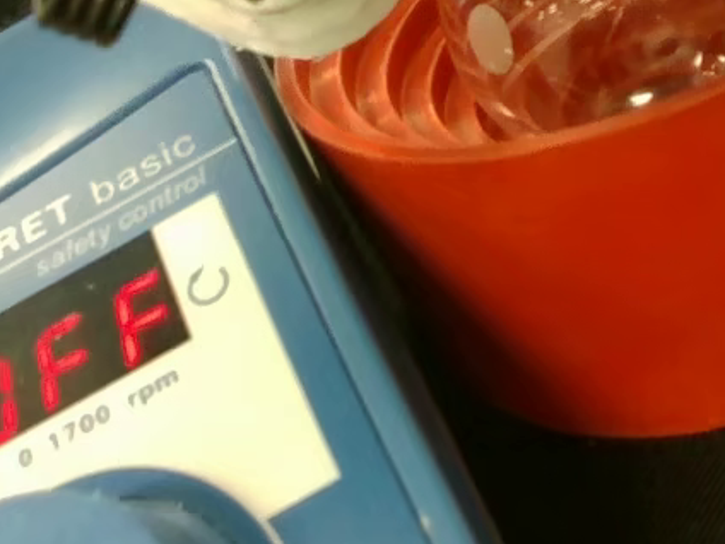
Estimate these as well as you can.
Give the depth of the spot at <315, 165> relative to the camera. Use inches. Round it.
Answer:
Maybe 5 inches.
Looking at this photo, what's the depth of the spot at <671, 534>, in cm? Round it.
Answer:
I'd estimate 12 centimeters.
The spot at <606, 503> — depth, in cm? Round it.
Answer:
Estimated at 13 centimeters.
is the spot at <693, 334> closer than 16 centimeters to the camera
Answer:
yes
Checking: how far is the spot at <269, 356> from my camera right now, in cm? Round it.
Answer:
The camera is 11 centimeters from the spot at <269, 356>.
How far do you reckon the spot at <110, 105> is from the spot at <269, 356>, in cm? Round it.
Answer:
That's roughly 4 centimeters.
